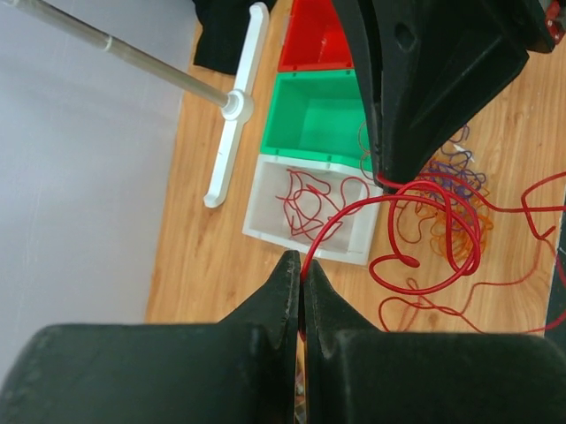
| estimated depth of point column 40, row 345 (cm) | 3 |
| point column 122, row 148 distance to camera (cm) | 74 |
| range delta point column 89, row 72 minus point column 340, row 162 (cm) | 21 |
